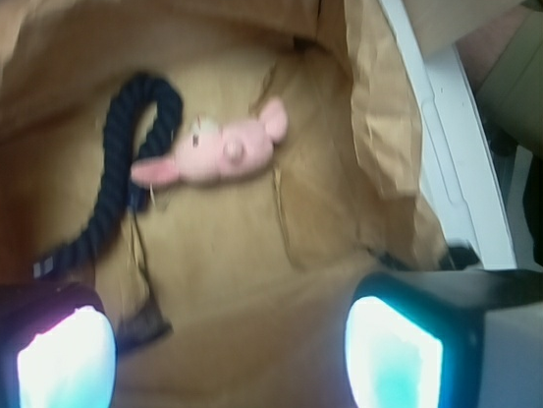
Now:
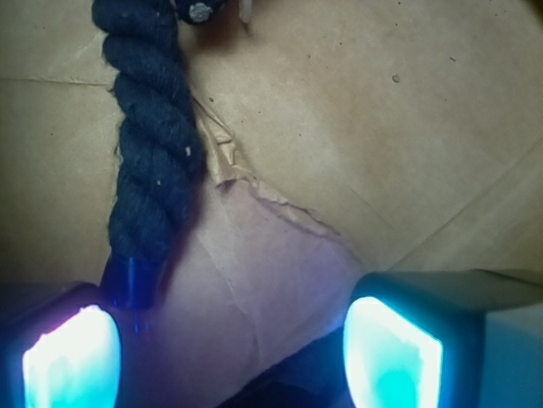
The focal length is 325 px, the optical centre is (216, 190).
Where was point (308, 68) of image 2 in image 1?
[166, 234]
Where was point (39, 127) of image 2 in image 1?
[61, 221]
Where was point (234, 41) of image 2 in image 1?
[144, 216]
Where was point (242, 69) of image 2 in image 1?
[143, 227]
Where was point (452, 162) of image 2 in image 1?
[204, 283]
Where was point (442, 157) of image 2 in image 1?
[201, 280]
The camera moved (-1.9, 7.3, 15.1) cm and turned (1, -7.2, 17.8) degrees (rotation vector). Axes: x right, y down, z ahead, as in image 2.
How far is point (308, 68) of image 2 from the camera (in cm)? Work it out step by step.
Same point in image 1: (166, 234)
Lens distortion: small
Corrected for the turn = (166, 234) rotated by (-1, 7.2, -17.8) degrees = (223, 246)
Shift in y = 246 − 68 = 178 px
Pixels from centre = 246 − 190 = 56 px
Depth = (focal length × move down − pixels from centre × move ahead) / shift = (325 × 7.3 − 56 × 15.1) / 178 = (2372.5 − 845.6) / 178 = 1526.9 / 178 = 8.6 cm
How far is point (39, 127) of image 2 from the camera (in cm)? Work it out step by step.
Same point in image 1: (61, 221)
Lens distortion: small
Corrected for the turn = (61, 221) rotated by (-1, 7.2, -17.8) degrees = (124, 263)
Shift in y = 263 − 127 = 136 px
Pixels from centre = 263 − 190 = 73 px
Depth = (focal length × move down − pixels from centre × move ahead) / shift = (325 × 7.3 − 73 × 15.1) / 136 = (2372.5 − 1102.3) / 136 = 1270.2 / 136 = 9.3 cm
